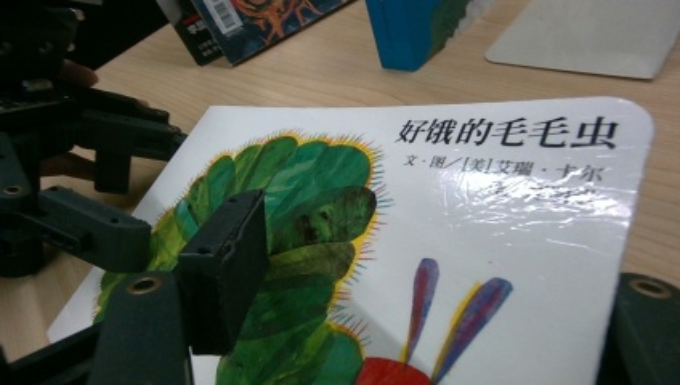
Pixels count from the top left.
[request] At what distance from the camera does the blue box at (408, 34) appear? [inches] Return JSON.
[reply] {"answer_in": 8}
